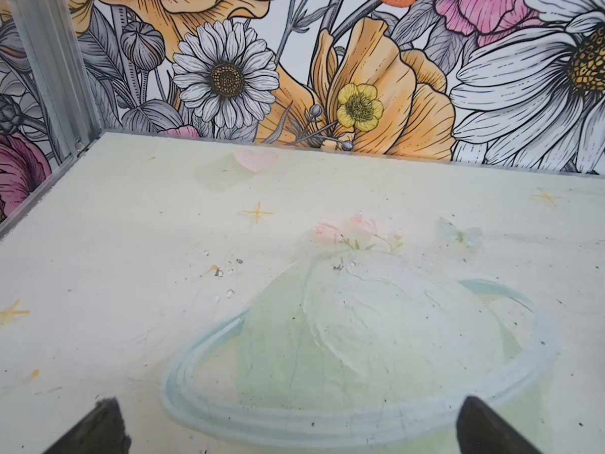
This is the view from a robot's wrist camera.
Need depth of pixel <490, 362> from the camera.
0.235 m

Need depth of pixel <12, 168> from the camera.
0.364 m

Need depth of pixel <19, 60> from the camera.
0.358 m

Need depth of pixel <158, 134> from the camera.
0.469 m

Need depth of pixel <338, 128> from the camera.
0.454 m

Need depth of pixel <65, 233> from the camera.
0.288 m

